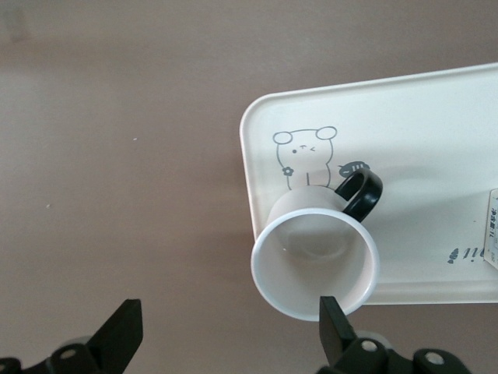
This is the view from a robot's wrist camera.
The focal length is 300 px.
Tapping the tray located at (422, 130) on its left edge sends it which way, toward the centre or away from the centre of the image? Away from the centre.
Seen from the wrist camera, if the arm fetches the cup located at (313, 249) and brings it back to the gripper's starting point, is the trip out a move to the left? No.
